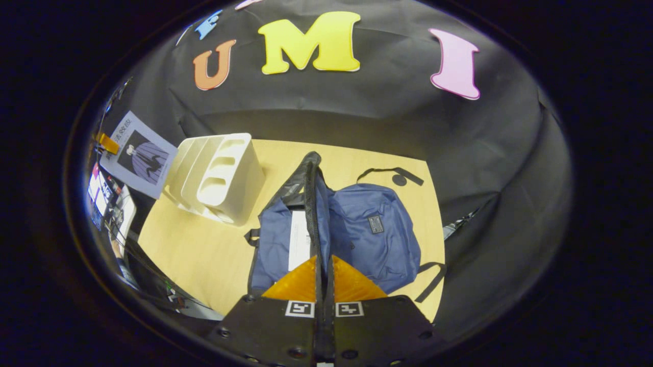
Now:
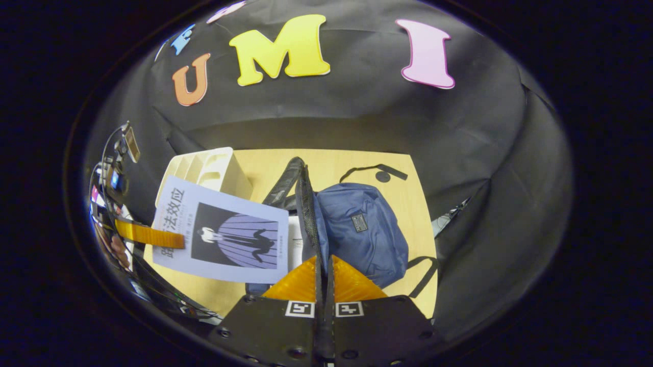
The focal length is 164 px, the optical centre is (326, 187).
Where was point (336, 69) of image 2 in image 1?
[366, 67]
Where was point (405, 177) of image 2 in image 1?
[421, 183]
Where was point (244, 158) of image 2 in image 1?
[259, 148]
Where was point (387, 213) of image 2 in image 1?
[404, 216]
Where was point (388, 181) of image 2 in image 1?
[404, 185]
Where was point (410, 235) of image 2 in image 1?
[422, 240]
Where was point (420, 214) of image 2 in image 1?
[433, 221]
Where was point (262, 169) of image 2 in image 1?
[277, 160]
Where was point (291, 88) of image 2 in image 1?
[317, 82]
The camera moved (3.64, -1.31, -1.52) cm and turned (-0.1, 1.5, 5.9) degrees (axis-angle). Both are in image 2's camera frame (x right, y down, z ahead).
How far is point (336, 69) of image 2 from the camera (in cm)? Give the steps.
Same point in image 1: (366, 67)
Lens distortion: too large to triangulate
Depth by eye ≈ 36.3 cm
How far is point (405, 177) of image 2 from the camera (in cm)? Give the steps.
Same point in image 1: (421, 183)
Lens distortion: too large to triangulate
Depth by eye ≈ 53.7 cm
